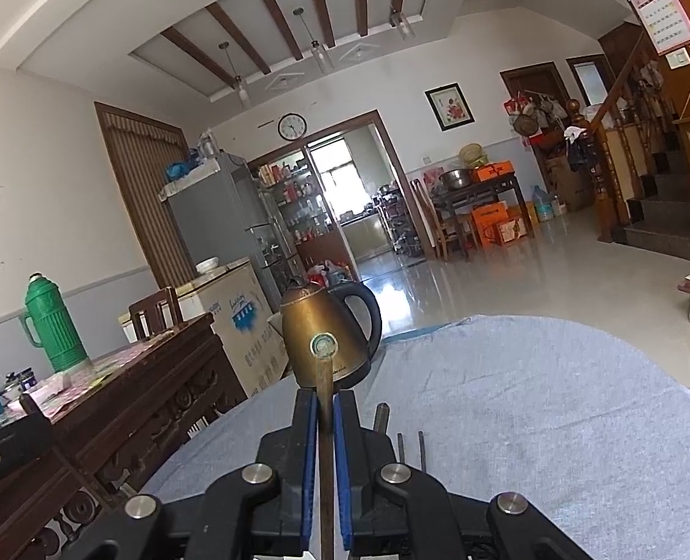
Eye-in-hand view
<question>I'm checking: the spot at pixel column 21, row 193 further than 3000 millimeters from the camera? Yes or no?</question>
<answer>No.</answer>
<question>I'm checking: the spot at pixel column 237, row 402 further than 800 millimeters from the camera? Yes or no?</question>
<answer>Yes.</answer>
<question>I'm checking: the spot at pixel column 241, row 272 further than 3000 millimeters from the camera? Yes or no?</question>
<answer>No.</answer>
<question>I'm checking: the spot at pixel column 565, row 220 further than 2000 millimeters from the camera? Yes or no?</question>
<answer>Yes.</answer>
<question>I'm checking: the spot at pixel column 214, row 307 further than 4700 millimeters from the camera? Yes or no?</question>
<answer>No.</answer>
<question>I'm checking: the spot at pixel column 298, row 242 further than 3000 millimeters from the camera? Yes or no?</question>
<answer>Yes.</answer>
